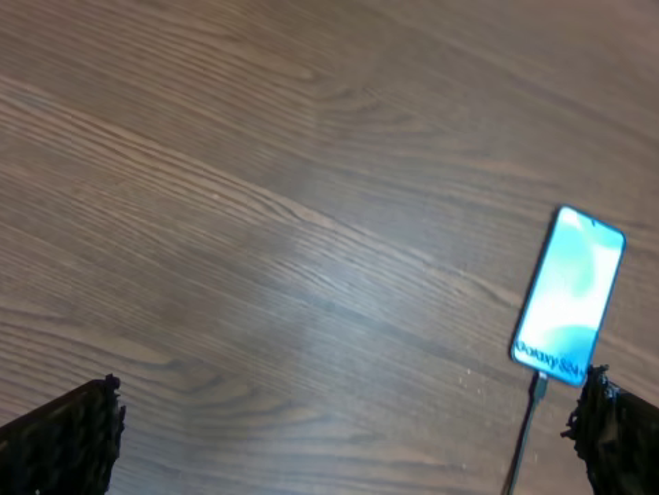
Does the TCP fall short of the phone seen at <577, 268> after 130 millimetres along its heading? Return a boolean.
True
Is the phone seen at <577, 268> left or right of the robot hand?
right
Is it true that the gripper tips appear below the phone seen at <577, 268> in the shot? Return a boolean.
True
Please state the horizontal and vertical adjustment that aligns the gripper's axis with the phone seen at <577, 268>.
Right by 229 millimetres / down by 131 millimetres
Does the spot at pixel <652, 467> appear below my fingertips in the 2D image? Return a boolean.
True
